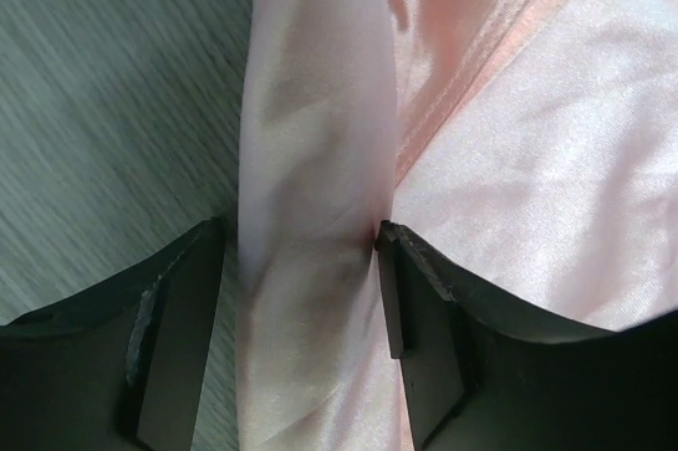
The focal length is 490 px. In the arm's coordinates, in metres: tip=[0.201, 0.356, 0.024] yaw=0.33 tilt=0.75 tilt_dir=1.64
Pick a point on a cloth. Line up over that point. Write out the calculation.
Cloth: pixel (492, 87)
Spot straight below the gripper: (301, 238)
Error right in the picture: about 0.067 m
Error up in the picture: about 0.047 m
Picture right, in the arm's axes = (cos(yaw), sin(yaw)) = (cos(0.33), sin(0.33)) = (0.946, 0.324)
Picture up, in the arm's axes = (-sin(yaw), cos(yaw)) = (-0.324, 0.946)
Move = error right * picture right + error up * picture up = 0.067 * (0.946, 0.324) + 0.047 * (-0.324, 0.946) = (0.048, 0.066) m
New position = tip + move = (0.201, 0.356) + (0.048, 0.066) = (0.249, 0.422) m
Length of the move = sqrt(0.048^2 + 0.066^2) = 0.082 m
Lined up to begin with (within 0.02 m)? 0.082 >= 0.02, so no
